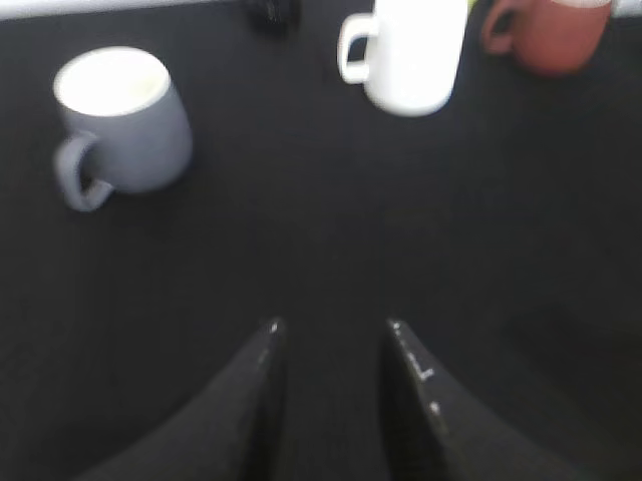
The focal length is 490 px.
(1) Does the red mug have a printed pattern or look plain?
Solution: It looks plain
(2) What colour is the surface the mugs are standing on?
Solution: The surface is black.
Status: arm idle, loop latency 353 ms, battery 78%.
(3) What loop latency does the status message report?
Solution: 353 ms
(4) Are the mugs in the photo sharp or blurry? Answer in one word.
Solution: Blurry
(5) What is the depth value of the point at <327, 33>, in meters? Answer in JSON.
Solution: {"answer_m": 0.555}
